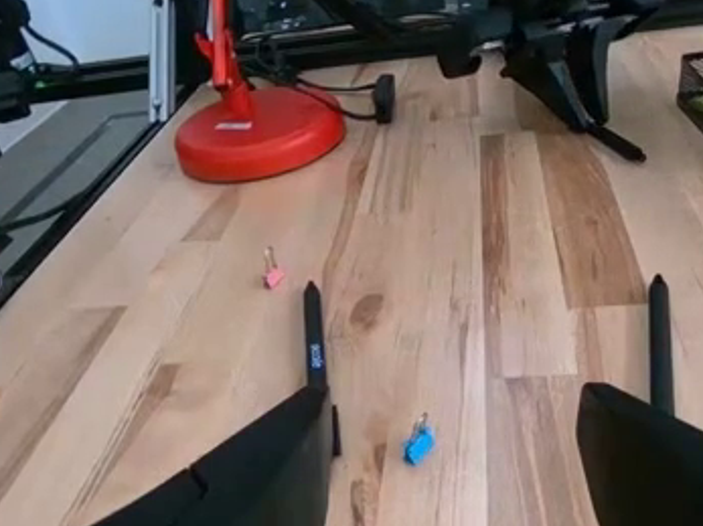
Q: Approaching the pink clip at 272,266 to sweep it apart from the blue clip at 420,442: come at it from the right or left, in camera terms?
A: right
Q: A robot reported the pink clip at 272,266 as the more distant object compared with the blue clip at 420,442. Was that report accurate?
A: yes
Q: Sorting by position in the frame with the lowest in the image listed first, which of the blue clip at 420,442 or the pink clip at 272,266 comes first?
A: the blue clip
